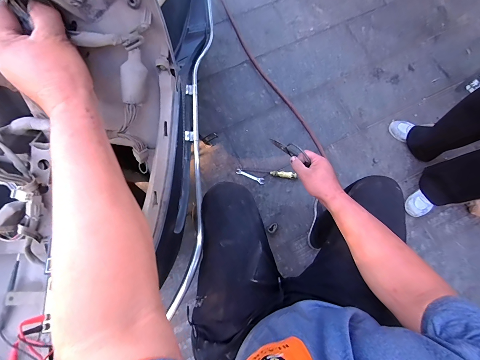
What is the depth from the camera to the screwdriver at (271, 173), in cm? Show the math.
Edges: (242, 170), (296, 174)
True size parallel to the image plane ≈ 25.2 cm
Size in the image = √((296 - 242)² + (174 - 170)²) = 54 px
Focal length ≈ 230 px
Depth = focal length × true size / size in the image = 230 × 25.2 / 54 = 107.3 cm
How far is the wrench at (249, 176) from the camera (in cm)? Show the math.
Edges: (236, 170), (264, 182)
True size parallel to the image plane ≈ 14.2 cm
Size in the image = √((264 - 236)² + (182 - 170)²) = 30 px
Depth = focal length × true size / size in the image = 230 × 14.2 / 30 = 108.9 cm
